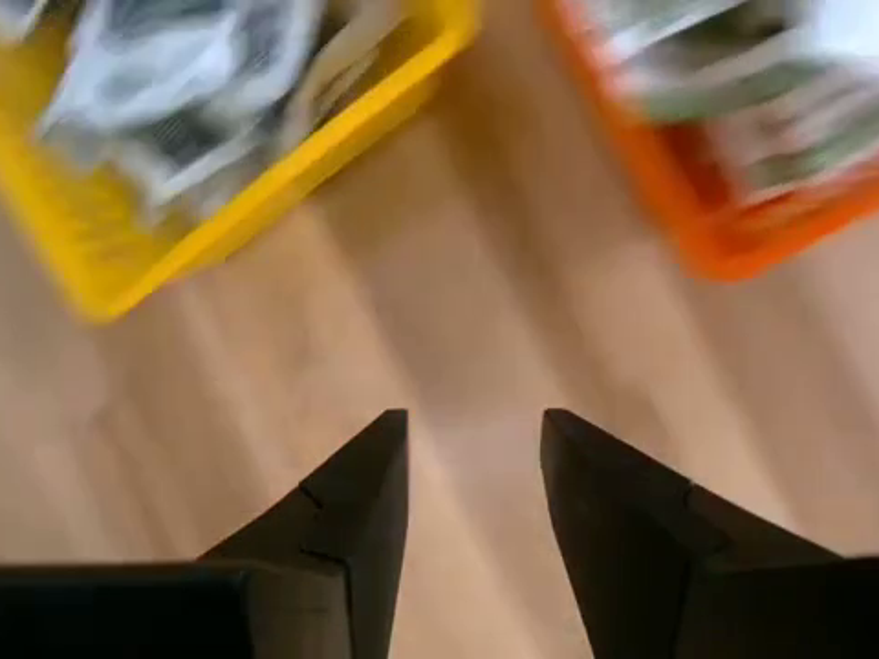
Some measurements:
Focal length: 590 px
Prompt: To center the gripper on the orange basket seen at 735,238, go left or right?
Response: right

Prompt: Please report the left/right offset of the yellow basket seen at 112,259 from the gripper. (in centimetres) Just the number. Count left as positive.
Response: +9.2

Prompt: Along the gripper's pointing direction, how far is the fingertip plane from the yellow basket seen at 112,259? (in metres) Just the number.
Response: 0.054

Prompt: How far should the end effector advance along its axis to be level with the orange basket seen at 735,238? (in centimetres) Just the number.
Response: 3.0

